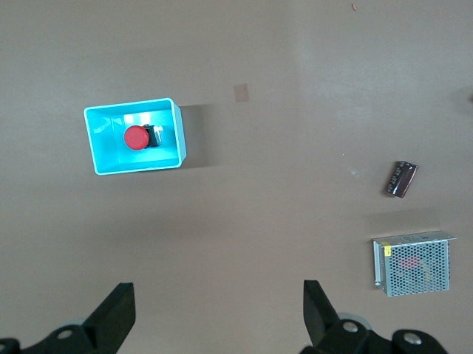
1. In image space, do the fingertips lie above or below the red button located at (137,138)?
below
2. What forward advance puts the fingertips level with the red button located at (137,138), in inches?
11.6 in
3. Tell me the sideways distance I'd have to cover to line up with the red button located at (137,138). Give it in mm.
150 mm left
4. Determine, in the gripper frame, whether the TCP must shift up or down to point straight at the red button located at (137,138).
up
